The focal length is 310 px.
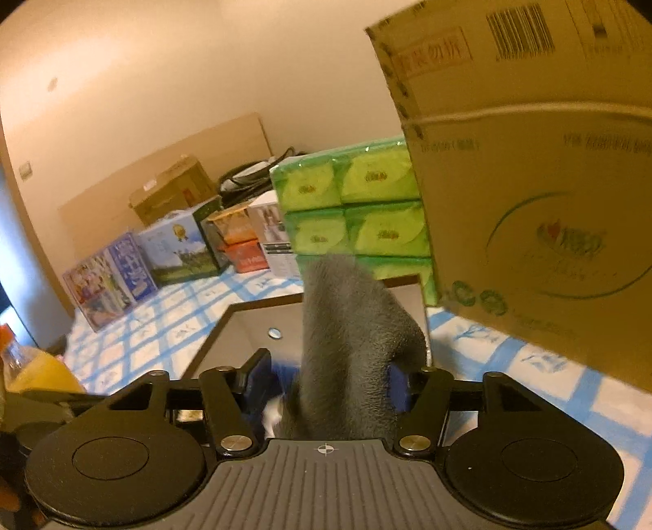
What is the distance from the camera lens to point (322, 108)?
123.0 centimetres

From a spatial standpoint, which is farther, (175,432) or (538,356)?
(538,356)

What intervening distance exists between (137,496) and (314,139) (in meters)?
1.539

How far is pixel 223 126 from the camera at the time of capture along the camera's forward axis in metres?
1.567

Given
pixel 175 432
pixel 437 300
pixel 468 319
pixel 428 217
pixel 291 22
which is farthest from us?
pixel 291 22

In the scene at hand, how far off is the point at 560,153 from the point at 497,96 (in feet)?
0.238

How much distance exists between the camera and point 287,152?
4.768 feet

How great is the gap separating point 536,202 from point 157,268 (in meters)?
1.005

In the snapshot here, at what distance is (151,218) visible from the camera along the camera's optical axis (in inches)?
51.37

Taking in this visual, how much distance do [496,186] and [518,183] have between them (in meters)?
0.027

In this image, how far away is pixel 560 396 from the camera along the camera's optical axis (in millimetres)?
231

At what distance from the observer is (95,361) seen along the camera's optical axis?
613 millimetres

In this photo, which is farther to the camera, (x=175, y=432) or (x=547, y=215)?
(x=547, y=215)

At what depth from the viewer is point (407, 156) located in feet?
1.183

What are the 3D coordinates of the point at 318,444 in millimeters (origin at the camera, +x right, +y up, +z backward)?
(-2, -37, -62)

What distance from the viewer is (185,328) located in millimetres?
623

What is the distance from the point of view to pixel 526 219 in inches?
9.51

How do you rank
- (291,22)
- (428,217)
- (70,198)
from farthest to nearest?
(70,198)
(291,22)
(428,217)

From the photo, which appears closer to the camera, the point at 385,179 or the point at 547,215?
the point at 547,215

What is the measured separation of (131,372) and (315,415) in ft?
1.918

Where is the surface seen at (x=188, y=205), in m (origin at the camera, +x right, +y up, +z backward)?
(-0.668, 0.364, -1.343)

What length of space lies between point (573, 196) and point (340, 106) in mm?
1170

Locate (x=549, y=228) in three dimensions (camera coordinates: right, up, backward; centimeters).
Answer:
(20.7, 4.8, -22.4)
